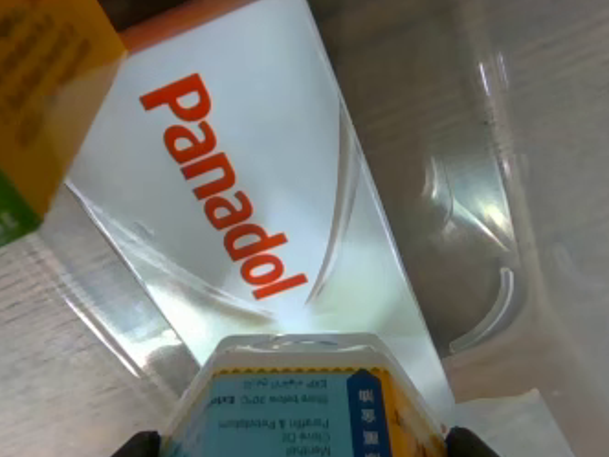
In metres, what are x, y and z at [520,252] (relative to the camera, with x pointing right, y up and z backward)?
(0.058, -0.007, -0.160)

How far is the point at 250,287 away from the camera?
0.12 m

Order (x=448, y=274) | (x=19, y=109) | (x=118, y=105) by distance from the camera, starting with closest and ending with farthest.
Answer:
(x=19, y=109), (x=118, y=105), (x=448, y=274)

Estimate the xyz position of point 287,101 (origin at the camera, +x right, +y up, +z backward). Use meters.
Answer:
(-0.003, 0.021, -0.100)

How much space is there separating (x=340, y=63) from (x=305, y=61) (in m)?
0.03

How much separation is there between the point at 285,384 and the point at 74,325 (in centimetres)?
10.6

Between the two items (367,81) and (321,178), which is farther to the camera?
(367,81)

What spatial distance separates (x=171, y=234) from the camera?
0.11 metres

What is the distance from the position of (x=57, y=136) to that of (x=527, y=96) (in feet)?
0.37

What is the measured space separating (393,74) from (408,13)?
0.01m

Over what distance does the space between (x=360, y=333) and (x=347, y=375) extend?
0.05 meters

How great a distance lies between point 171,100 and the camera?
9.8cm

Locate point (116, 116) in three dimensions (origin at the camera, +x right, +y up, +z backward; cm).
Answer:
(-3.1, 1.8, -10.0)

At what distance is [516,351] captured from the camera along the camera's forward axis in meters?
0.18

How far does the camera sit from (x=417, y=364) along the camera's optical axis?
139 mm

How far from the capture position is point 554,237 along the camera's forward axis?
0.520 ft

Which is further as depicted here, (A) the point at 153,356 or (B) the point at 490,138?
(A) the point at 153,356

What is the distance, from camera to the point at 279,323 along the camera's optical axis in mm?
126

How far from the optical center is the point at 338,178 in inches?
4.29

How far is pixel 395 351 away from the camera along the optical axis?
5.32 inches

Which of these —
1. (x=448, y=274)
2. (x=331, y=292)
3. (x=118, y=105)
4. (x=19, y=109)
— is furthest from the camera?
(x=448, y=274)

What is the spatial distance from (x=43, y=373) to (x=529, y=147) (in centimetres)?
14.5

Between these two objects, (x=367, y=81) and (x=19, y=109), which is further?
(x=367, y=81)
